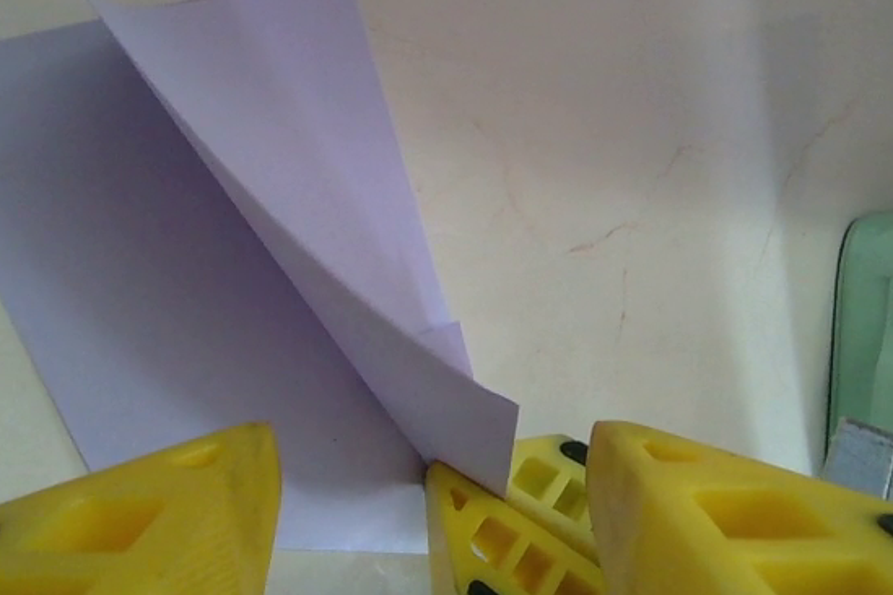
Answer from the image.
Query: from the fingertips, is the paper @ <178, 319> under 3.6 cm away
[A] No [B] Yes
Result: [A]
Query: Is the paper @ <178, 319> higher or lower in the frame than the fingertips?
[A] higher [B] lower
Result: [A]
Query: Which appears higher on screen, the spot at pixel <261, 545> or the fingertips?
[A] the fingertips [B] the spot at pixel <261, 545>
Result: [A]
